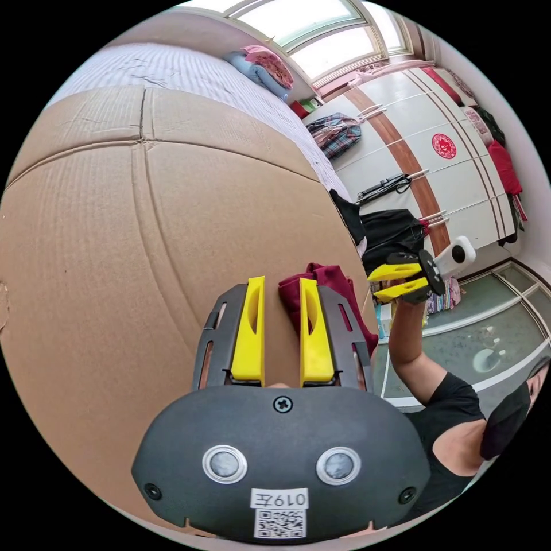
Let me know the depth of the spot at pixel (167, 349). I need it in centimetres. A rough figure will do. Approx. 17 centimetres.
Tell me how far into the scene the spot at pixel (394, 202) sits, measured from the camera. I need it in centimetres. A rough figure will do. Approx. 202 centimetres.
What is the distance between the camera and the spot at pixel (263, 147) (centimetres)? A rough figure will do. Approx. 47 centimetres.
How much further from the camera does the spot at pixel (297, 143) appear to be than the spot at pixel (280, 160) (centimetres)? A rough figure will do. Approx. 41 centimetres.
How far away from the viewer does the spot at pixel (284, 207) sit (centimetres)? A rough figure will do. Approx. 44 centimetres.
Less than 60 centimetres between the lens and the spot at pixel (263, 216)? Yes.
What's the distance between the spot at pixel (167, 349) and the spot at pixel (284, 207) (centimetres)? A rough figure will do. Approx. 44 centimetres.
